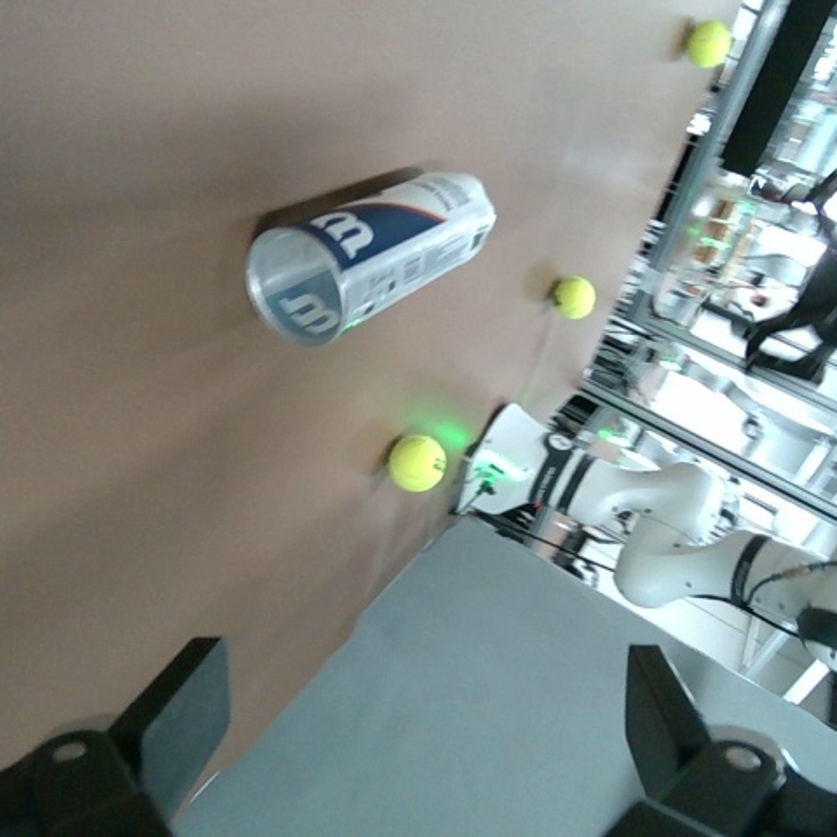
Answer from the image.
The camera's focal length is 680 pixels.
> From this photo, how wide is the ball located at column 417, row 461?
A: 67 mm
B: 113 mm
A
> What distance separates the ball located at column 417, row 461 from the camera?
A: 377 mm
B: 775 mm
B
